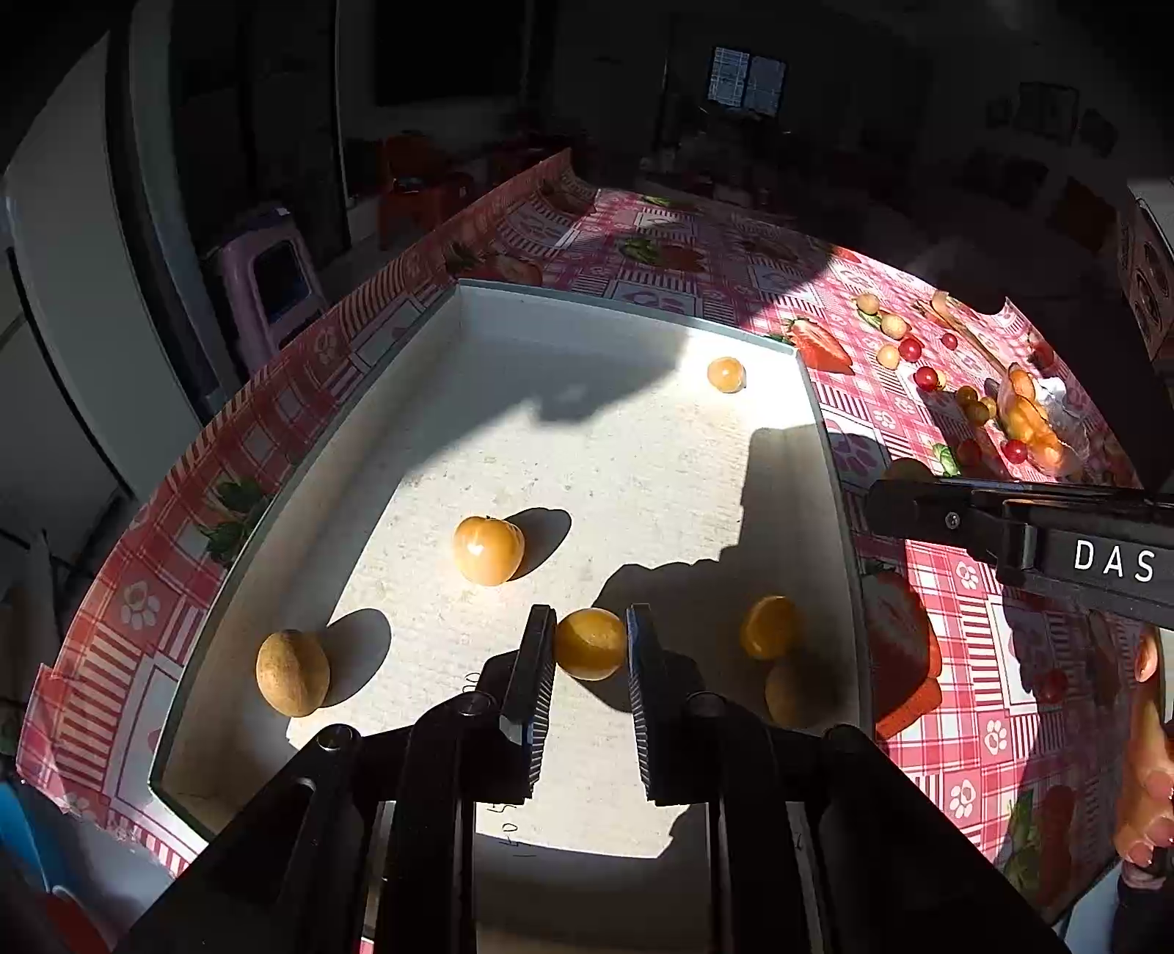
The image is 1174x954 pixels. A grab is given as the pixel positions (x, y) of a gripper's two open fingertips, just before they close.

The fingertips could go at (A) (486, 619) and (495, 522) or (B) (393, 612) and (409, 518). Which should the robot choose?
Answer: A

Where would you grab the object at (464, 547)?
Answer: [[401, 597], [577, 534]]

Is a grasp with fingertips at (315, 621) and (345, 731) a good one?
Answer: Yes

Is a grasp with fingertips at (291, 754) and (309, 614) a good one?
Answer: Yes

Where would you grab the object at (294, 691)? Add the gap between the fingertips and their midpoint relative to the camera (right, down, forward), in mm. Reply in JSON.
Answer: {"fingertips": [[288, 756], [315, 611]], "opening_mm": 54, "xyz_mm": [-98, 61, 121]}

